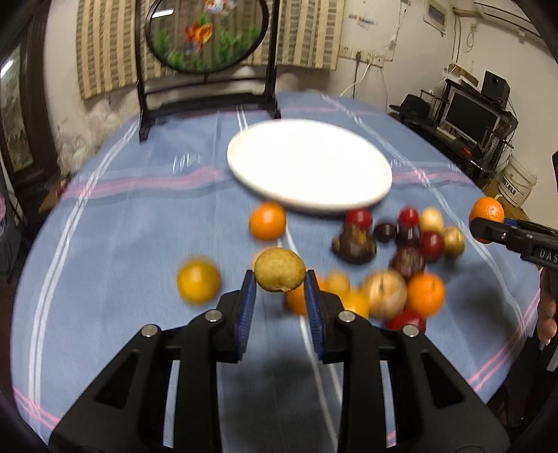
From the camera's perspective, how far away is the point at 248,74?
950mm

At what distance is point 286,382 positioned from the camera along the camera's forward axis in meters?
0.13

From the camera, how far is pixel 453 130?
3.630 feet

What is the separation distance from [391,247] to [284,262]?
0.18m

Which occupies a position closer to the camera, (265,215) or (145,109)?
(265,215)

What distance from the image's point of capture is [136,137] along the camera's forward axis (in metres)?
0.41

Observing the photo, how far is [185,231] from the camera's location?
0.746 feet

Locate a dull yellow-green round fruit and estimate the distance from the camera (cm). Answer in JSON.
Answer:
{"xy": [280, 269], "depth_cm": 11.0}

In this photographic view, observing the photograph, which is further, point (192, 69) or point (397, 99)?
point (397, 99)

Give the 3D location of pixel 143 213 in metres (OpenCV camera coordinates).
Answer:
(-0.175, -0.010, 0.239)

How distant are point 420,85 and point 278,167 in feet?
5.16

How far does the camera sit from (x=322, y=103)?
23.40 inches

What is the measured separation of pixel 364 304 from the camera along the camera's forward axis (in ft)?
0.49

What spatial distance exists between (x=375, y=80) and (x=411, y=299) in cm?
144.0

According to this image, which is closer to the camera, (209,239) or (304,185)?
(209,239)

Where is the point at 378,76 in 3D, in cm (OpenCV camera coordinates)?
(65.4, -94.6, 105.9)

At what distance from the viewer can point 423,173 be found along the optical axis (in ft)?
1.17

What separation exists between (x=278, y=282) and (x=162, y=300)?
129mm
